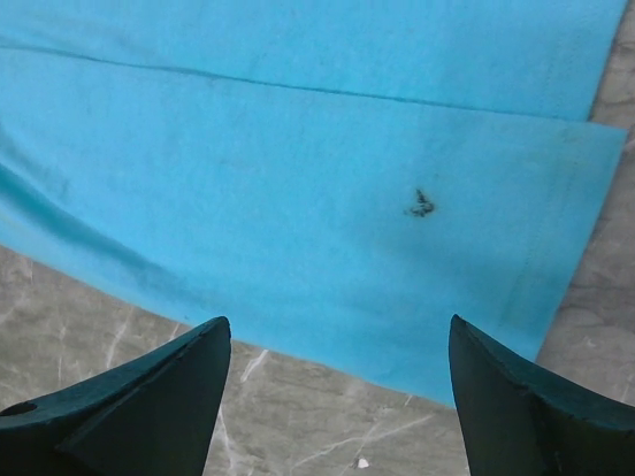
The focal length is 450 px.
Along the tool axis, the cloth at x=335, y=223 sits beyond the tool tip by 3 in.
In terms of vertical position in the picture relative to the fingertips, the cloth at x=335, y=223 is further up.
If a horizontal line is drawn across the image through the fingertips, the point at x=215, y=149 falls above it.
